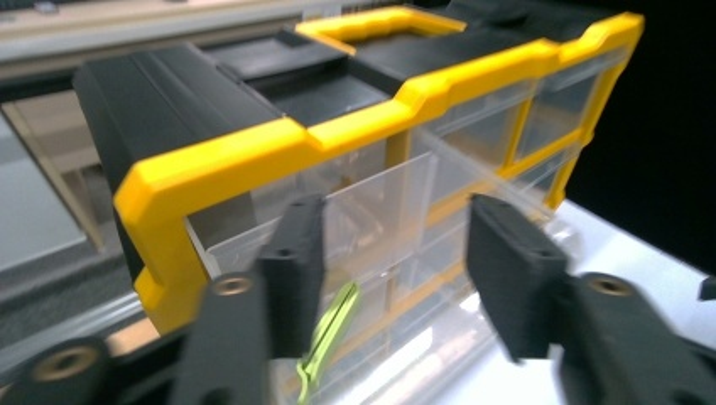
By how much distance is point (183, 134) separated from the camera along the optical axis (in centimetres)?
14.1

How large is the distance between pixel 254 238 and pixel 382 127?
0.256 ft

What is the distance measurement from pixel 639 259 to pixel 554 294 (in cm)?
57.0

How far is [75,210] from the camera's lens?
1269 mm

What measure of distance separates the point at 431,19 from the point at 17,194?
1.411 m

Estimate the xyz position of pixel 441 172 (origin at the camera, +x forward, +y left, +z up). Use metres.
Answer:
(0.186, -0.042, 0.015)

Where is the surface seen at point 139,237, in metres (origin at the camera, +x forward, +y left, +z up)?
(0.123, 0.074, -0.012)

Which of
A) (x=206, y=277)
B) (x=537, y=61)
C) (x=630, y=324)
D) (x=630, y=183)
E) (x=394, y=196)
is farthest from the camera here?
(x=630, y=183)

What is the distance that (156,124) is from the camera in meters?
0.148

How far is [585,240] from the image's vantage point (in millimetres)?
541

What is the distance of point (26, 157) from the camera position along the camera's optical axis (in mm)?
1102

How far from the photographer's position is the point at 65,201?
1.241 metres

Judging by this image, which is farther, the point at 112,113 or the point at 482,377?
the point at 482,377

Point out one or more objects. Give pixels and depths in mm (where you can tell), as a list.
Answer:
- clear drawer (372, 210)
- organizer (255, 147): 137 mm

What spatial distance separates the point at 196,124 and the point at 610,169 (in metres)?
1.079

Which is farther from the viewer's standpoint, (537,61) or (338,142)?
(537,61)

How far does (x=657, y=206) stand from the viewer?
0.875m

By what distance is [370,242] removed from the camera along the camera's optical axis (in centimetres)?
19.0
